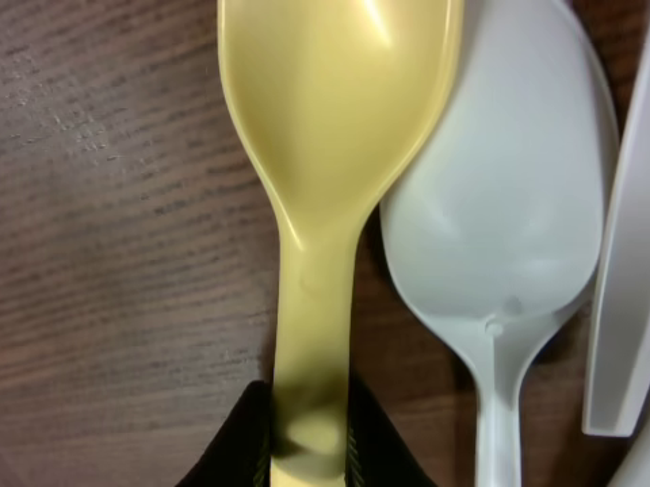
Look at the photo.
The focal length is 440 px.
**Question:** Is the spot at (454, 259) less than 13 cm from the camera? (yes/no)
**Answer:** yes

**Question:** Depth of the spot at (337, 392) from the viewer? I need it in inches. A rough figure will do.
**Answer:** 3 in

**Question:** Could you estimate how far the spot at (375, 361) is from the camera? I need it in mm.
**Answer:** 91 mm

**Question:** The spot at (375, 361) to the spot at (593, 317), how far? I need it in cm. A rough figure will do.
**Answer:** 4 cm

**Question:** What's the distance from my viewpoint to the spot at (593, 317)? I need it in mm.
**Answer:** 76 mm

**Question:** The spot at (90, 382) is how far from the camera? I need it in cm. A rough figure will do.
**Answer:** 10 cm

